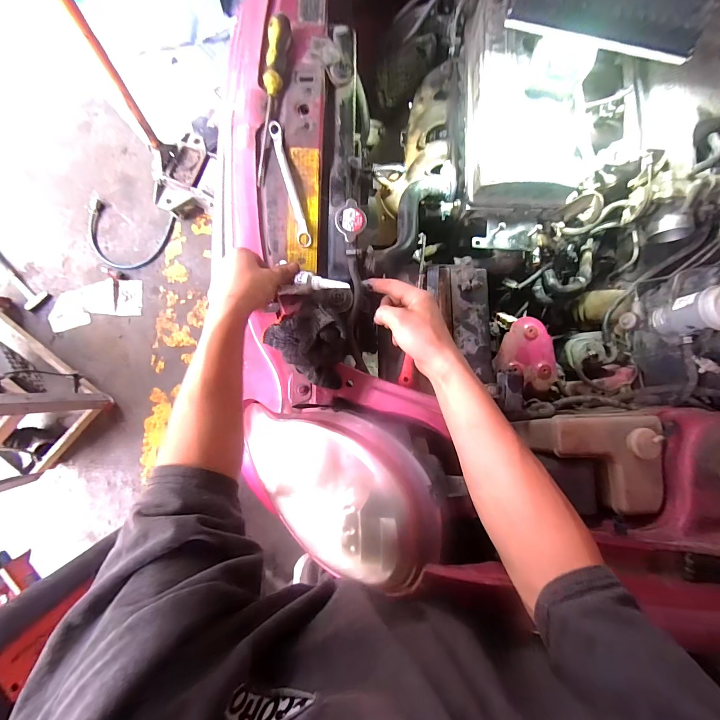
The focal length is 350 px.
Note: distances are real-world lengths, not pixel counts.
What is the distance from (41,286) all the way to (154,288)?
38.7cm

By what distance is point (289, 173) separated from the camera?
50.1 centimetres

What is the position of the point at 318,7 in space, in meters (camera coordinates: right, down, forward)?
(-0.064, -0.542, 0.534)

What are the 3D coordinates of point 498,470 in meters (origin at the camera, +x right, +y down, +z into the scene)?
(0.133, 0.107, 0.334)

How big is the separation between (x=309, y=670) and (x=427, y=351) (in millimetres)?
288

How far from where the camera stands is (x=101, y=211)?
1.295 meters

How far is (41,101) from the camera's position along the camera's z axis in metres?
1.506

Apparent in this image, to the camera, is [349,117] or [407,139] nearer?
[349,117]

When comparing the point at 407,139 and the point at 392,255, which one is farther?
the point at 407,139

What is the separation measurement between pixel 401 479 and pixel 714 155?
0.650 metres

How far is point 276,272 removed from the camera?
17.08 inches

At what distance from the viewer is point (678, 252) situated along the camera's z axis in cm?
62.8

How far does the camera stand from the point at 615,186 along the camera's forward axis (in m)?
0.614

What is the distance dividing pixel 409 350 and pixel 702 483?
0.427m

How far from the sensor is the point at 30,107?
4.871 feet

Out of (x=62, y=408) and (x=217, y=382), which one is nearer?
(x=217, y=382)

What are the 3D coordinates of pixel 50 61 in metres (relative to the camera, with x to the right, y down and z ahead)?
(-1.314, -1.265, 1.470)

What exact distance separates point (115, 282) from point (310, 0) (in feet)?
3.808

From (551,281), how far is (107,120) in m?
1.617

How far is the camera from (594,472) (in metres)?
0.478

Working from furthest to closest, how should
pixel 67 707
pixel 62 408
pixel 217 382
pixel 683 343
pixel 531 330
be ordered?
pixel 62 408 > pixel 531 330 > pixel 683 343 > pixel 217 382 > pixel 67 707

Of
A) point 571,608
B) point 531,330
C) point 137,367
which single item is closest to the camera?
point 571,608

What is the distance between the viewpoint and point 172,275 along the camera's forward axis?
131.1cm
